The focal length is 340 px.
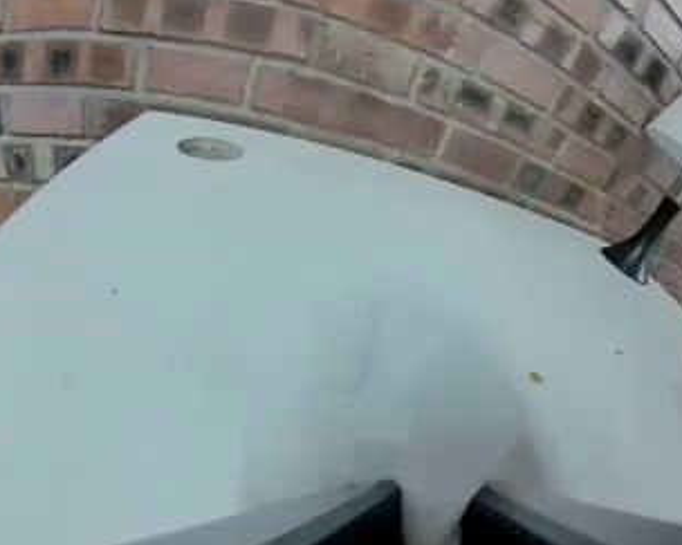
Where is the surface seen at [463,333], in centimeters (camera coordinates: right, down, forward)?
(7.1, 3.5, 18.6)

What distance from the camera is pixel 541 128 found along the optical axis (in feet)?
1.333

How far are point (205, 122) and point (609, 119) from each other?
54.5 cm

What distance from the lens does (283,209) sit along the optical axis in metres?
0.250

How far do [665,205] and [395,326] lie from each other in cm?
50.3

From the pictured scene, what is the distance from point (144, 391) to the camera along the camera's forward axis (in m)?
0.117

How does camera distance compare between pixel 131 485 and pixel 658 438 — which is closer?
pixel 131 485

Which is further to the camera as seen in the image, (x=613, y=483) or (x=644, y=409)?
(x=644, y=409)

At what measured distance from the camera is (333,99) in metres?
0.379

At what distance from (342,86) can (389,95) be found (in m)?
0.055

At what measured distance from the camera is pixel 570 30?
0.323m

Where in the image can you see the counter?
[93, 353]

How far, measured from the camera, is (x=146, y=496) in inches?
3.50

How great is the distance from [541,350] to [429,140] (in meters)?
0.316

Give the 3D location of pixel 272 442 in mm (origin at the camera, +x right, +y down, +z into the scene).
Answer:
(-26, 60, 113)

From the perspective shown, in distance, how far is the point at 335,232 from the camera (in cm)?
24.3

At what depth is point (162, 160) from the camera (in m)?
0.268

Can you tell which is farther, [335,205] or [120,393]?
[335,205]

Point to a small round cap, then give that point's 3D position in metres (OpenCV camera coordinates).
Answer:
(209, 151), at (-0.120, -0.109, 0.303)
